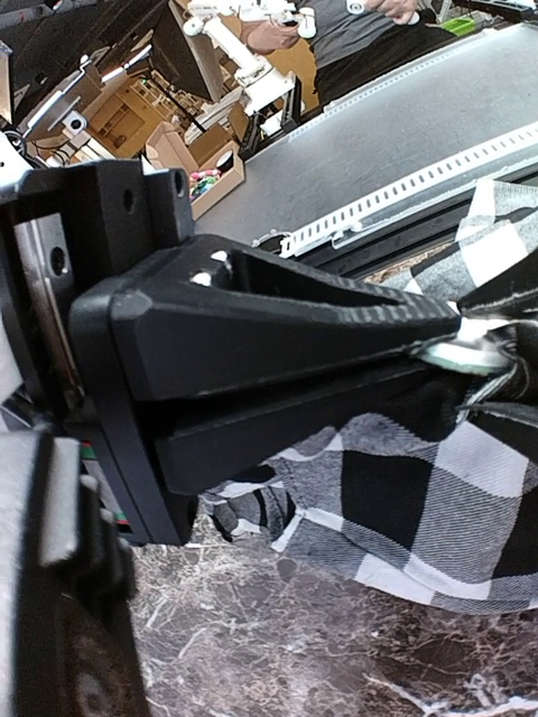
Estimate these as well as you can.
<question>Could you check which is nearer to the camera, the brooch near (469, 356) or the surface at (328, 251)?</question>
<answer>The brooch near (469, 356).</answer>
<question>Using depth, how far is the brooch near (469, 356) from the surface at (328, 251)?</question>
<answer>32.7 cm.</answer>
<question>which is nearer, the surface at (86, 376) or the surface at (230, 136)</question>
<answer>The surface at (86, 376).</answer>
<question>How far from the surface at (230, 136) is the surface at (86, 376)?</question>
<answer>234.9 cm.</answer>
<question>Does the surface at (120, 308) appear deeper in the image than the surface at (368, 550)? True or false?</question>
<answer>False.</answer>
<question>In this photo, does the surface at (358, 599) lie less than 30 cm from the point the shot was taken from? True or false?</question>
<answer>True.</answer>
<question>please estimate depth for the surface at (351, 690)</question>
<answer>16.6 cm.</answer>
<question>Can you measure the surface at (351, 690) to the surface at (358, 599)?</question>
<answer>5.9 cm.</answer>
